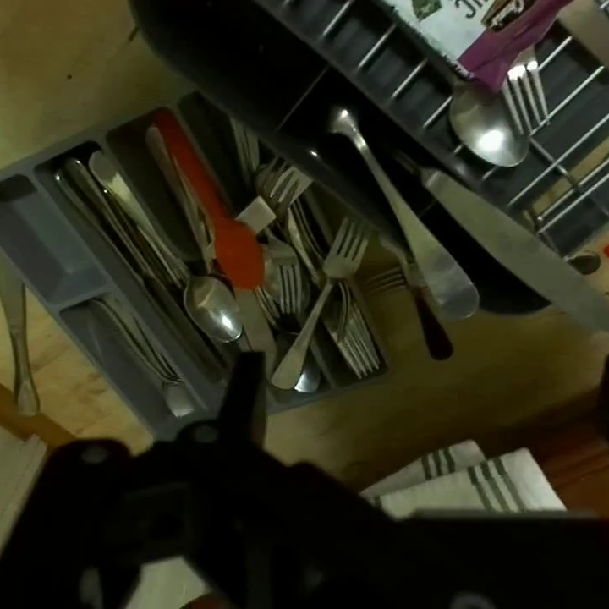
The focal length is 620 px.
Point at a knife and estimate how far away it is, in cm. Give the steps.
Location: (506, 239)
Edges: (506, 267), (533, 234)
Apparent span = sqrt((533 - 506)^2 + (267 - 234)^2) = 43 px
Actual span ≈ 2.2 cm
Depth = focal length * actual span / apparent span = 620 * 2.2 / 43 = 31.7 cm
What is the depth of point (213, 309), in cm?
54.1
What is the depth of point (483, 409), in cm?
65.8
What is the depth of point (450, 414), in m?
0.665
